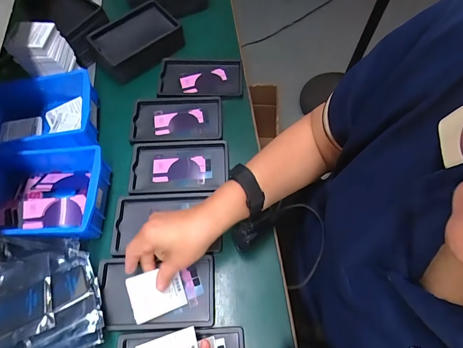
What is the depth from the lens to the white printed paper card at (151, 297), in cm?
41.6
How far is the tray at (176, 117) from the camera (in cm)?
56.2
